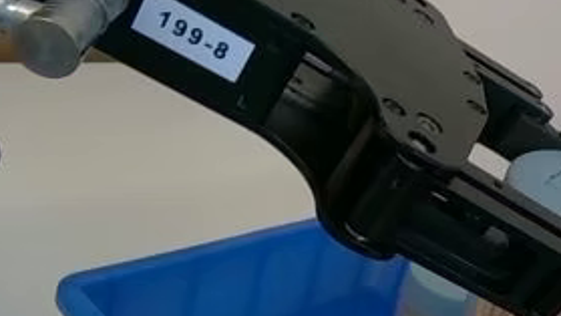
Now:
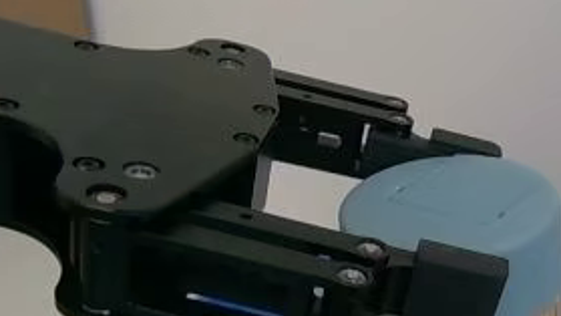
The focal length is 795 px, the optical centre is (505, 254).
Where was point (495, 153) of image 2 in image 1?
moved
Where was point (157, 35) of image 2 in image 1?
out of view
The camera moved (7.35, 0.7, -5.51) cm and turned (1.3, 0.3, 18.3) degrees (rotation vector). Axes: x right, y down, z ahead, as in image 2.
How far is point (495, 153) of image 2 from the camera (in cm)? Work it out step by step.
Match in image 1: it moved, so can't triangulate
Estimated depth ≈ 20.1 cm
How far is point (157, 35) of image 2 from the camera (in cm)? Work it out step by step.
Match in image 1: out of view, so can't triangulate
Estimated depth ≈ 77.1 cm
